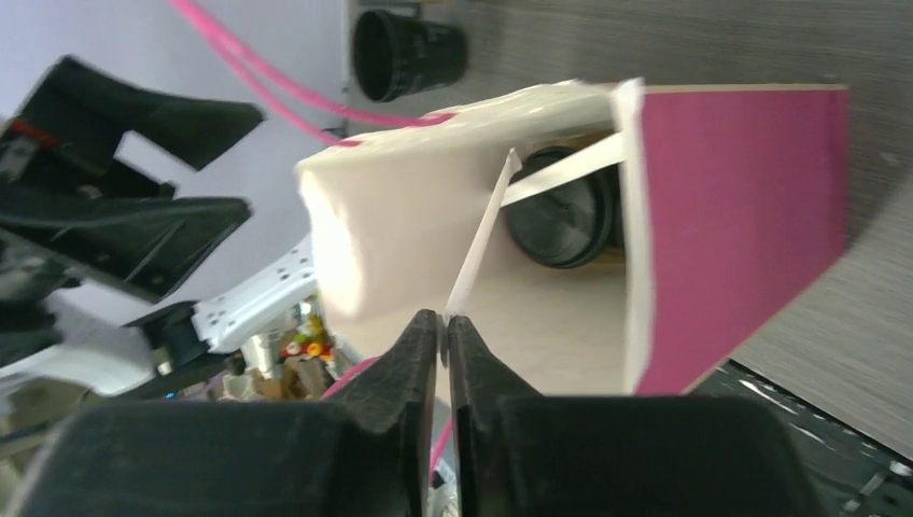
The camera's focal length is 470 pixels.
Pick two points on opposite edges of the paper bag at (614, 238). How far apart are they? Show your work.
Real size ≈ 33.4 cm
Edge pixels: (312, 238), (842, 238)
Size in pixels = 842 - 312 = 530 px
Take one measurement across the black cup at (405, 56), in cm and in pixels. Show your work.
Real size ≈ 12.4 cm
Edge pixels: (353, 56), (467, 56)
Size in pixels = 467 - 353 = 114 px
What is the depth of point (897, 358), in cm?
29.8
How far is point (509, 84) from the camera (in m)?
0.480
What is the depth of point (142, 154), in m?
0.652
